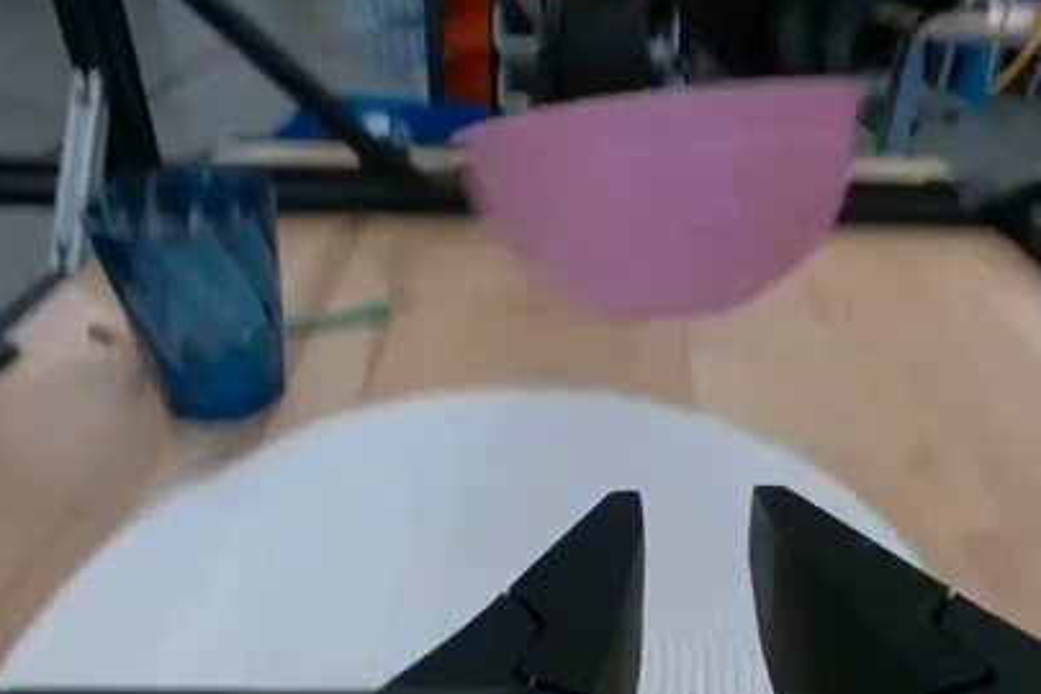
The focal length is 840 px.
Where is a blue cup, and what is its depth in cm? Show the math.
Location: (212, 335)
Opposite edges: (176, 168), (195, 416)
Size in pixels = √((195 - 176)² + (416 - 168)²) = 249 px
Real size ≈ 13.3 cm
Depth = focal length × real size / size in pixels = 840 × 13.3 / 249 = 44.9 cm
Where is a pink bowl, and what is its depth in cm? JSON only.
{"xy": [656, 196], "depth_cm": 25.6}
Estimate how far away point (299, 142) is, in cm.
77.3
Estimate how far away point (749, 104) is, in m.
0.243
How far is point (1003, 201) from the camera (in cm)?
71.0
